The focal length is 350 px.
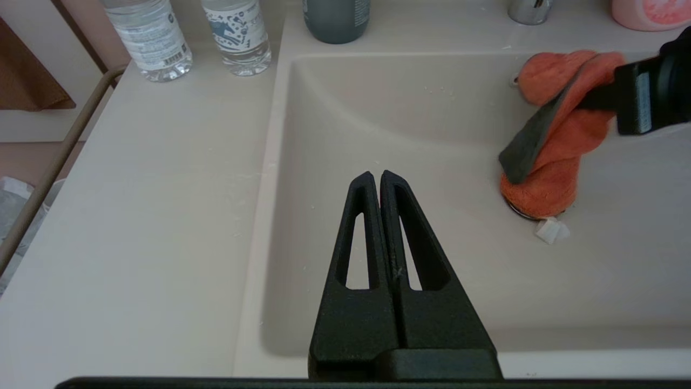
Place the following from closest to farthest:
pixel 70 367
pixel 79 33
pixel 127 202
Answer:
pixel 70 367 < pixel 127 202 < pixel 79 33

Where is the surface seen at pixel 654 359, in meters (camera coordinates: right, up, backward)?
(0.192, -0.101, -0.218)

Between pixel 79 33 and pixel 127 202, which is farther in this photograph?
pixel 79 33

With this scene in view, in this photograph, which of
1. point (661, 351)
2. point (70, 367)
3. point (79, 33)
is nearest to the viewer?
point (661, 351)

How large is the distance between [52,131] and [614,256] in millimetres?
979

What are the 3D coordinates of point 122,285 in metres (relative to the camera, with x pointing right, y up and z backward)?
(-0.220, -0.085, -0.340)

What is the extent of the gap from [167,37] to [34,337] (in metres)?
0.36

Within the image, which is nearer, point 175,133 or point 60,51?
point 175,133

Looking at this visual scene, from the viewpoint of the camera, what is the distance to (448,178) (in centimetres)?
47.1

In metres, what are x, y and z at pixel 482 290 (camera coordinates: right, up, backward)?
(0.149, -0.102, -0.384)

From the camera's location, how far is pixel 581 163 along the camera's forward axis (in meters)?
0.48

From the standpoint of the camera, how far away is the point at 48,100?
2.095 ft

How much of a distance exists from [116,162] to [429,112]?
1.306 ft

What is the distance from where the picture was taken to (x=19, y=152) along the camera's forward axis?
74.5 cm

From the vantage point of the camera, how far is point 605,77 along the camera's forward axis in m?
0.30

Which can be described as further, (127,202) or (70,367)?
(127,202)

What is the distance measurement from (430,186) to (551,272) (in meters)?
0.17

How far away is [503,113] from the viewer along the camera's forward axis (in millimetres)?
466

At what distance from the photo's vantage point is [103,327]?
0.32 m

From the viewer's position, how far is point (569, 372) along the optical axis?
0.698 ft

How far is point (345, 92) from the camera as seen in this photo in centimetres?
44.8

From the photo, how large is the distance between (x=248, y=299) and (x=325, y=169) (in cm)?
21.2

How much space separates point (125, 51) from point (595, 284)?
2.499 ft
